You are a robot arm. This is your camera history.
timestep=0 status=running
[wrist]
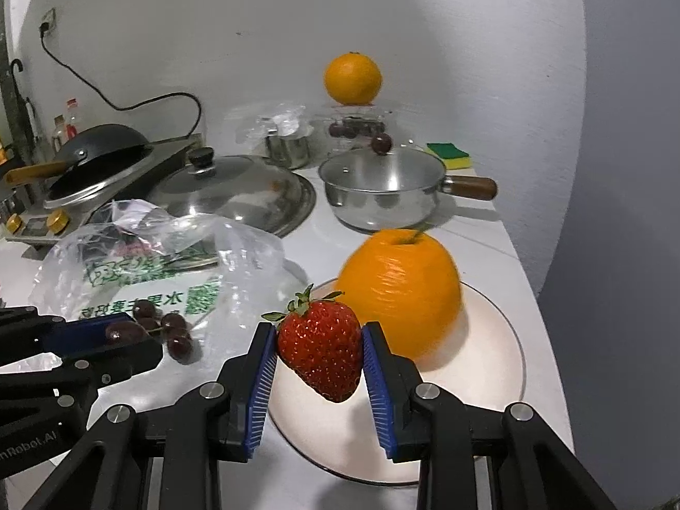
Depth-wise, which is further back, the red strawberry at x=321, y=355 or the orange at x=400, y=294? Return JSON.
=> {"answer": "orange"}
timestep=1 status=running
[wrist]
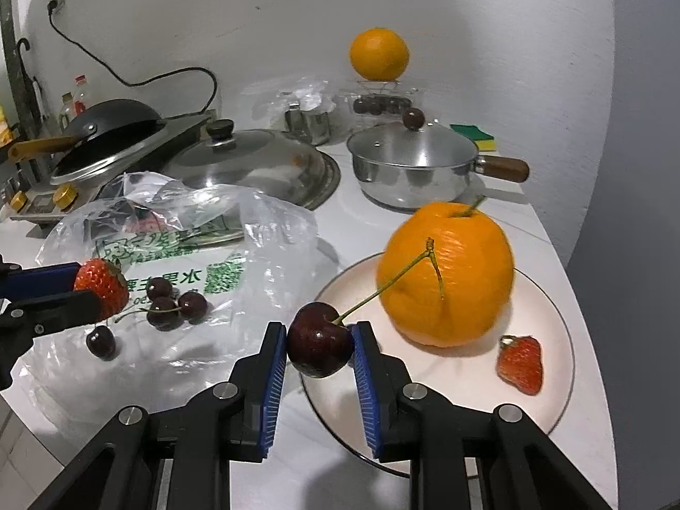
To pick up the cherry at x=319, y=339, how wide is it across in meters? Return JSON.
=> {"answer_m": 0.023}
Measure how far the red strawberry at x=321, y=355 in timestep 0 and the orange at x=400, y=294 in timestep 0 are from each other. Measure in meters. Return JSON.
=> {"answer_m": 0.091}
